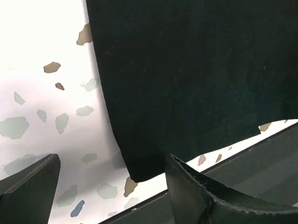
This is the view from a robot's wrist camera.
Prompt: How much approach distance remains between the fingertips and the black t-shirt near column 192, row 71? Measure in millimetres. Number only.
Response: 58

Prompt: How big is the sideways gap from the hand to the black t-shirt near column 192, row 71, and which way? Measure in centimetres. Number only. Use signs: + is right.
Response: 6.1

